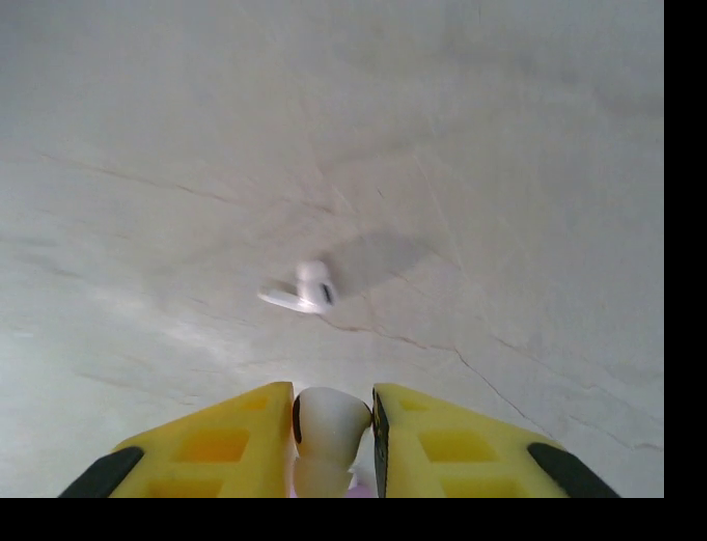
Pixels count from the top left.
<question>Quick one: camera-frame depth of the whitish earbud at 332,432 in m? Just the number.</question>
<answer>0.081</answer>
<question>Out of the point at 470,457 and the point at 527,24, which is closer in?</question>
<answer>point at 470,457</answer>
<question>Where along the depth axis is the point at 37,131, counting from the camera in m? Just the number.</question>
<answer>0.181</answer>
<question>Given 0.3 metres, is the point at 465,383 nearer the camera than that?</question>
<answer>Yep.</answer>
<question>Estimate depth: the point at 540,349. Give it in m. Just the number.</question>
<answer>0.176</answer>
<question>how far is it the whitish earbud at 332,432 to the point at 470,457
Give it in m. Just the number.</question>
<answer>0.026</answer>
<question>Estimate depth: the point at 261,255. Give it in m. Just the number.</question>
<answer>0.180</answer>
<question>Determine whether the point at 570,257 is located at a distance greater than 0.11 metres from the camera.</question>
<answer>Yep.</answer>
